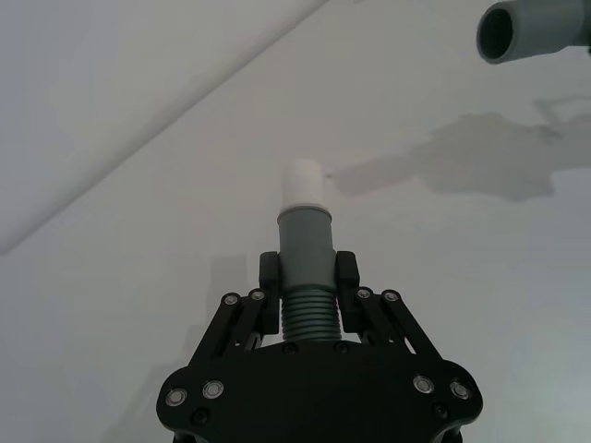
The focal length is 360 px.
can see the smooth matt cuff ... yep
